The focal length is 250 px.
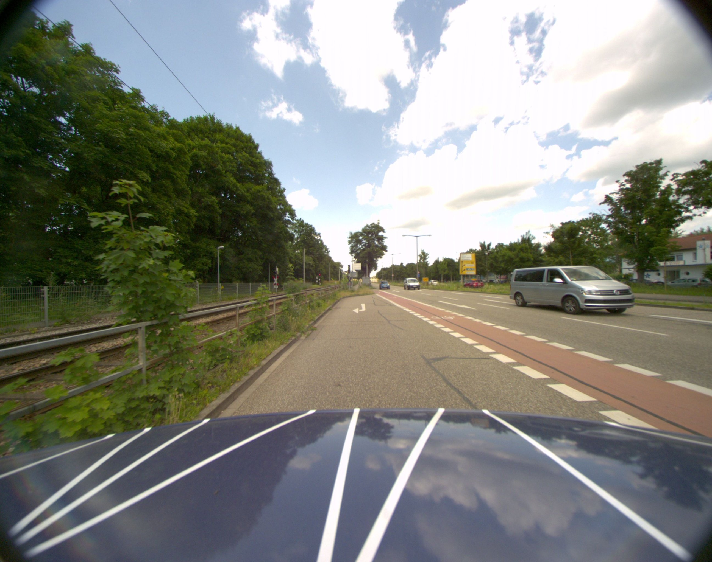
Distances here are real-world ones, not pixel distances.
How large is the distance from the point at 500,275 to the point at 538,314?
15.1ft

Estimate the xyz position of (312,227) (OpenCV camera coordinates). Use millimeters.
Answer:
(-13053, -16177, 72414)

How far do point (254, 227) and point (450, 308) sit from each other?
22525 mm

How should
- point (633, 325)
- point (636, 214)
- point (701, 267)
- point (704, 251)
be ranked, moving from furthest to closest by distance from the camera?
point (704, 251) → point (701, 267) → point (636, 214) → point (633, 325)

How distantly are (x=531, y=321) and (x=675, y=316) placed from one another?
212 inches

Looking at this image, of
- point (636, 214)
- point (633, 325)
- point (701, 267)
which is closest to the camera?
point (633, 325)

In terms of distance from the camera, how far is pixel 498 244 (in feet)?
257

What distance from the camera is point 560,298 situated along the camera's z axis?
401 inches

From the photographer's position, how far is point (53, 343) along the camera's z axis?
20.9ft

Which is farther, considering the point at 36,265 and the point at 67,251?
the point at 67,251

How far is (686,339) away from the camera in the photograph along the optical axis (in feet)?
20.2

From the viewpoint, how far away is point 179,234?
18.9 metres

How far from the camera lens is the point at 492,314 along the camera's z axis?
11116 mm

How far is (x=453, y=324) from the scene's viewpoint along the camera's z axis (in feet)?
29.3

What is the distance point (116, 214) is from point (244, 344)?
3.41 meters

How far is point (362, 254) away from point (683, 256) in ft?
179

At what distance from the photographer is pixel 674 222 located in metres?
25.6

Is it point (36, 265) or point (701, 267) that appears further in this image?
point (701, 267)

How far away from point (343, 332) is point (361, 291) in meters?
20.0

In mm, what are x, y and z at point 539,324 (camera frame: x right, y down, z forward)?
(6198, 1383, 8508)

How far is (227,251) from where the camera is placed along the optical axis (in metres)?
25.4

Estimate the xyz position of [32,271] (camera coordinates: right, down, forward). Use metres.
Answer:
(-14.50, -0.55, 11.14)

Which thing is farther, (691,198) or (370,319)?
(691,198)
